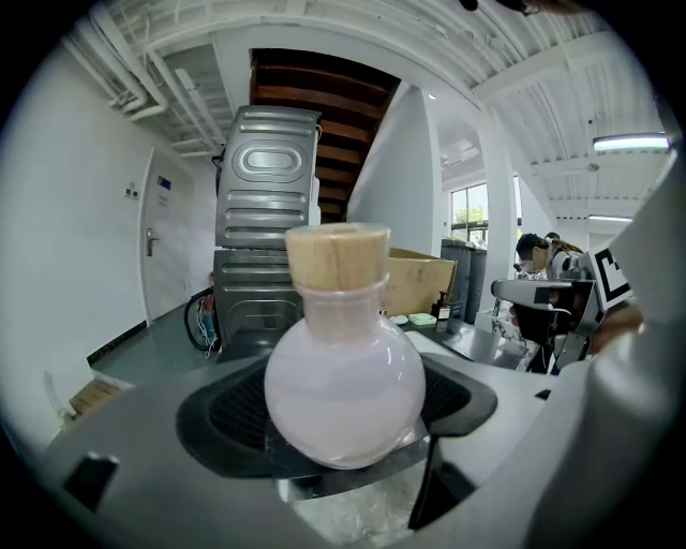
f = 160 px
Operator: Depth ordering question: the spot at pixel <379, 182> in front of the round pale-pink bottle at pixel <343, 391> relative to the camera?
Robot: No
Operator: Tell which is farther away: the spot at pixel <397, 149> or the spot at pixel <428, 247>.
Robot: spot at pixel <397, 149>
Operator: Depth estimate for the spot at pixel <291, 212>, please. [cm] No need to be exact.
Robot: 77
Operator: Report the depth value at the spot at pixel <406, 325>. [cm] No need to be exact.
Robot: 67
